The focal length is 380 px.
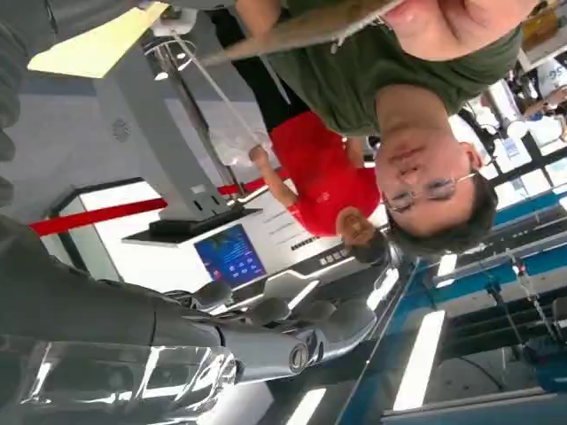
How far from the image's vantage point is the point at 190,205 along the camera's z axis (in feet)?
4.708

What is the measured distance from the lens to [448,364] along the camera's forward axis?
3.179 meters

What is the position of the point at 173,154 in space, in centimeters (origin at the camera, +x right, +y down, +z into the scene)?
(-43.0, -22.6, 148.5)

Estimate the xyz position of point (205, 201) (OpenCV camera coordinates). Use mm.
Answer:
(-307, -43, 1498)

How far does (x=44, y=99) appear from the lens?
1.912 m

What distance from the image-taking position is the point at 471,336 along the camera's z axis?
10.408 ft

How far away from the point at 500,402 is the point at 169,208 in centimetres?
201.0

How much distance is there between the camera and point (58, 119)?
2.137m

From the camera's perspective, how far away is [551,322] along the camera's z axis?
6.077 ft

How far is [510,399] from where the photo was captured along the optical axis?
2049 mm

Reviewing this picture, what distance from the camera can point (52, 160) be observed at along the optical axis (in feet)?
8.289

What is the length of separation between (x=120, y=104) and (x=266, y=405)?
123.67 inches

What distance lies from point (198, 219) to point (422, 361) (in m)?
2.243

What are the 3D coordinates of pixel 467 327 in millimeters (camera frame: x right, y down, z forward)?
(1558, 974, 3264)

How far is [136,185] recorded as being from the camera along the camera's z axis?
365.7 centimetres
